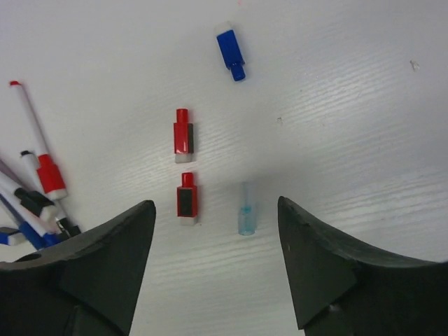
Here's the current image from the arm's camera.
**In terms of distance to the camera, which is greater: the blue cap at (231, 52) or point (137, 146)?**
Point (137, 146), it's more distant.

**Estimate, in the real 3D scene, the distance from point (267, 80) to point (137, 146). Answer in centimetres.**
Roughly 11 centimetres in a straight line.

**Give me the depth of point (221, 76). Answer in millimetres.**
Somewhere near 204 millimetres.

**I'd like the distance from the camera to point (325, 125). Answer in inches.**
The camera is 8 inches from point (325, 125).

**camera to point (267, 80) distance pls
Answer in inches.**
The camera is 8 inches from point (267, 80).

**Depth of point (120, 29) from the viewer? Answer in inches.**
Approximately 9 inches.

